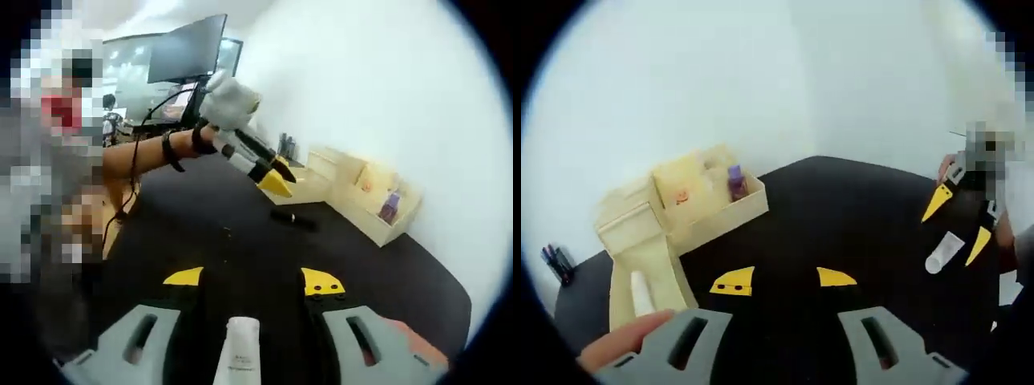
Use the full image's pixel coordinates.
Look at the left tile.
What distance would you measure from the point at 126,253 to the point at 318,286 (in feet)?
0.744

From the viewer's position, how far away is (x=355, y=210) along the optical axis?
0.359 metres

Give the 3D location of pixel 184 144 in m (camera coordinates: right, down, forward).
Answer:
(-0.113, -0.074, 0.246)

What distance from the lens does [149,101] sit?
1879 mm

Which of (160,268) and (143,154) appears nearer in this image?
(160,268)

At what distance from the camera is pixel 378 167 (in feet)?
1.328

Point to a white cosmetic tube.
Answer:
(238, 354)

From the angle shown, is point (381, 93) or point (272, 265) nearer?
point (272, 265)

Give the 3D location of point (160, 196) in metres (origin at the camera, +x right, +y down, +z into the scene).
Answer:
(-0.200, 0.011, 0.317)

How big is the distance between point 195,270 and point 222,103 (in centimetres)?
18.7

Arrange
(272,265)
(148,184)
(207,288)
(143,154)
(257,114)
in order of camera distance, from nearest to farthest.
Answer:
(207,288) < (272,265) < (143,154) < (148,184) < (257,114)

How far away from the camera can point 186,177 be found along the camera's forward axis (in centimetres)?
43.8

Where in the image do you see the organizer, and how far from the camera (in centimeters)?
(369, 200), 37.5 centimeters

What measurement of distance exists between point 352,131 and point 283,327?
2.199ft

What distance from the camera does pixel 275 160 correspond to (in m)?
0.269

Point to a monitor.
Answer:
(189, 48)

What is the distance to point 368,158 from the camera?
502mm

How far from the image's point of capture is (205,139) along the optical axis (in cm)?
22.1

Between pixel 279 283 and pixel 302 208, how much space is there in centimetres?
23.5

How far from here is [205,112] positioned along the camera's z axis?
202 millimetres
